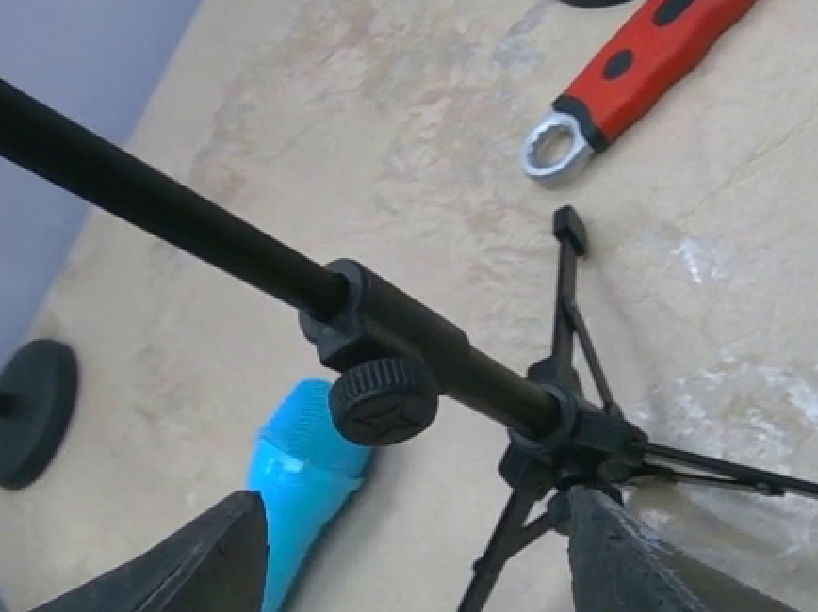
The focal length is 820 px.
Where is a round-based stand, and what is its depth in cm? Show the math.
Position in the image: (19, 435)
Opposite edges: (2, 485), (55, 340)
Size in pixels = √((55 - 2)² + (485 - 340)²) = 154 px
Actual size ≈ 10.5 cm
Distance = focal length × actual size / size in pixels = 820 × 10.5 / 154 = 55.9 cm
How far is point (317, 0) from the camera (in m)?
0.520
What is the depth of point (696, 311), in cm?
29.3
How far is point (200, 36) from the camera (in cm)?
61.1
